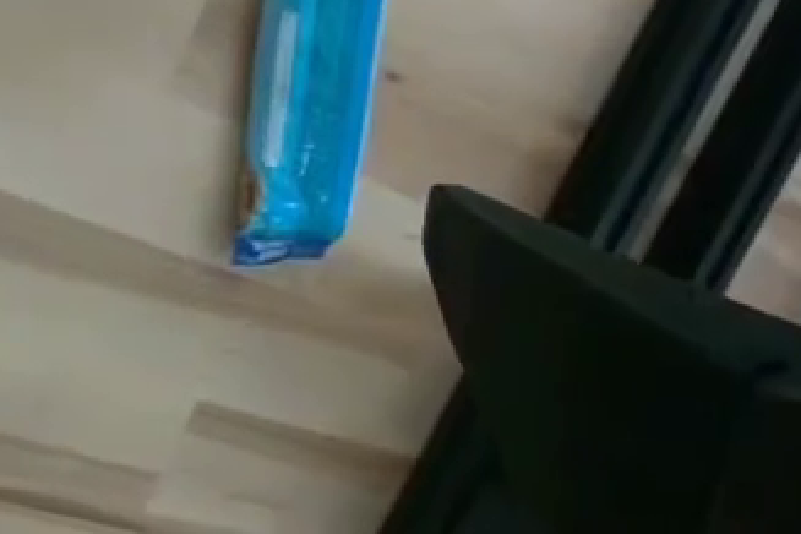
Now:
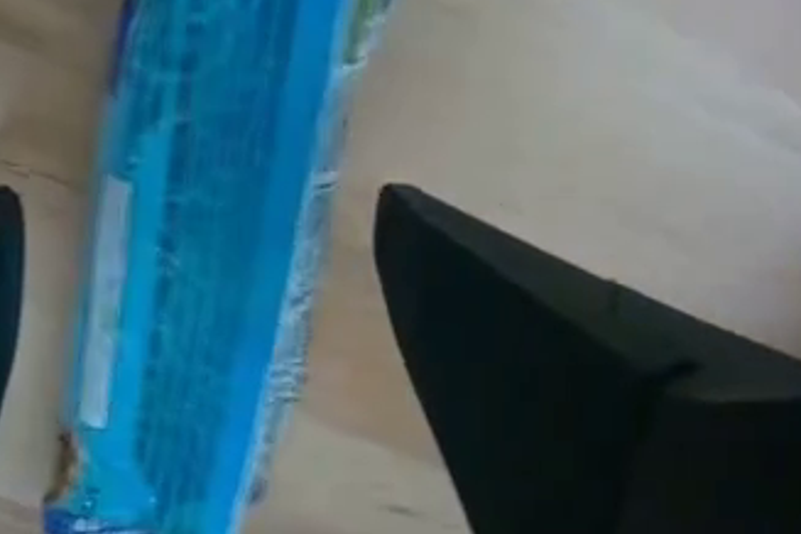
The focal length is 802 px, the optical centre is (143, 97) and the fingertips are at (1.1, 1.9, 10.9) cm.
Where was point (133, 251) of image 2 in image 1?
[298, 49]
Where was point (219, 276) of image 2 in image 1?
[339, 59]
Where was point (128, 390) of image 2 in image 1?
[291, 138]
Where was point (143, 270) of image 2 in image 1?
[302, 60]
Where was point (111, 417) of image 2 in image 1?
[281, 159]
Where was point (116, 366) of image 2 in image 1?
[285, 123]
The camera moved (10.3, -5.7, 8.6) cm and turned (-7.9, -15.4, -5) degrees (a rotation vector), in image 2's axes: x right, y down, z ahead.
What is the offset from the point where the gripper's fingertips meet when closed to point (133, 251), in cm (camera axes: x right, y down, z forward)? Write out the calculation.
In image 1: (298, 49)
Lens distortion: small
Without the rotation = (298, 49) rotated by (7.9, 15.4, 5) degrees = (555, -49)
Shift in x = 555 - 133 = 422 px
Pixels from centre = 555 - 143 = 412 px
Depth = (focal length * move right - pixels from centre * move ahead) / shift = (802 * 10.3 - 412 * 8.6) / 422 = (8260.6 - 3543.2) / 422 = 4717.4 / 422 = 11.2 cm
Right of the camera = (x - centre x) * depth / focal length = (133 - 143) * 11.2 / 802 = -0.1 cm
Down from the camera = (y - centre y) * depth / focal length = (251 - 97) * 11.2 / 802 = 2.2 cm
From the fingertips = (right, down, depth) - fingertips = (-0.1, 2.2, 11.2) - (1.1, 1.9, 10.9) = (-1.2, 0.3, 0.3) cm
Between the fingers? yes
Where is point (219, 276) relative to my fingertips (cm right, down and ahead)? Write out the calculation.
In image 1: (339, 59)
Lens distortion: small
Without the rotation = (339, 59) rotated by (7.9, 15.4, 5) degrees = (604, -35)
Shift in x = 604 - 219 = 385 px
Pixels from centre = 604 - 143 = 461 px
Depth = (focal length * move right - pixels from centre * move ahead) / shift = (802 * 10.3 - 461 * 8.6) / 385 = (8260.6 - 3964.6) / 385 = 4296 / 385 = 11.2 cm
Right of the camera = (x - centre x) * depth / focal length = (219 - 143) * 11.2 / 802 = 1.1 cm
Down from the camera = (y - centre y) * depth / focal length = (276 - 97) * 11.2 / 802 = 2.5 cm
From the fingertips = (right, down, depth) - fingertips = (1.1, 2.5, 11.2) - (1.1, 1.9, 10.9) = (0.0, 0.6, 0.3) cm
Between the fingers? yes
